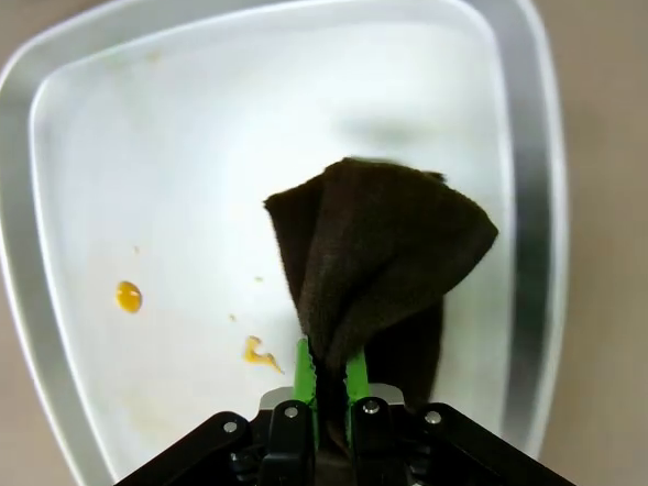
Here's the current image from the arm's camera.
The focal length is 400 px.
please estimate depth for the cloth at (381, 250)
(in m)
0.134 meters
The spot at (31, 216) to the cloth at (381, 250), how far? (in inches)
8.1 inches
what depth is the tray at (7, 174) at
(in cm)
18.2 centimeters
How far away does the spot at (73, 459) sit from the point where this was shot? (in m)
0.209 meters
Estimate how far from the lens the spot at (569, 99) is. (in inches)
6.1 inches
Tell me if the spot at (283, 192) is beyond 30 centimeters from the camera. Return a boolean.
False
